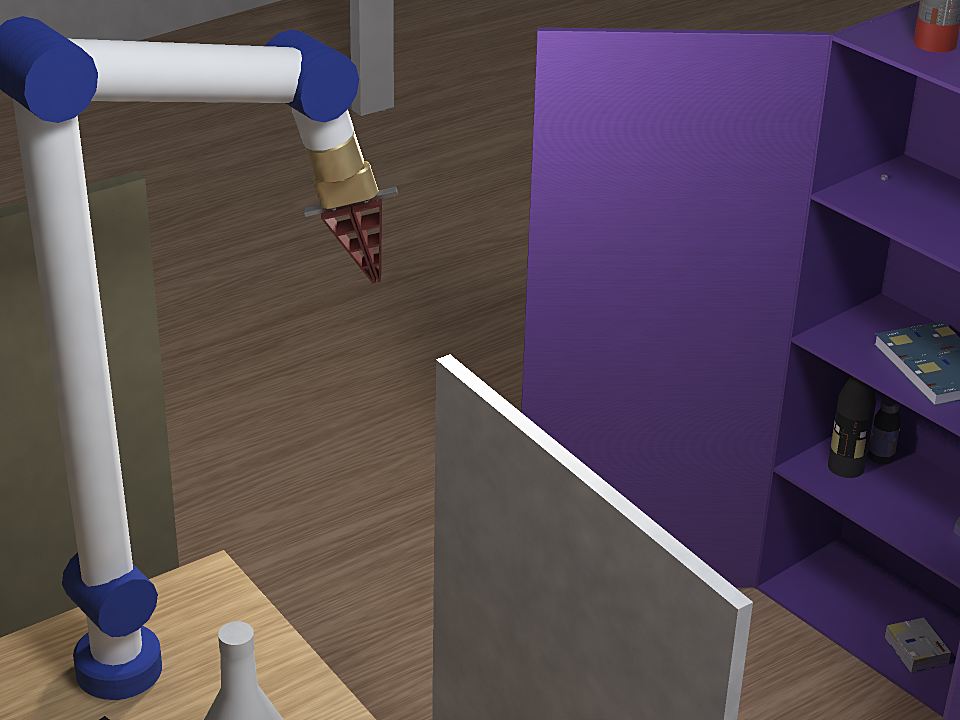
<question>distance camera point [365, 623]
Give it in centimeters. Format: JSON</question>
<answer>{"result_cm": 307}</answer>
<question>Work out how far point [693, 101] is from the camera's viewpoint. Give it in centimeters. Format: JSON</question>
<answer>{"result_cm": 266}</answer>
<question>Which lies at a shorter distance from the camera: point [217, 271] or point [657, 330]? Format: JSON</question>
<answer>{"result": "point [657, 330]"}</answer>
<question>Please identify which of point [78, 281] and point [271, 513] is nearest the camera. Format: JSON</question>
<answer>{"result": "point [78, 281]"}</answer>
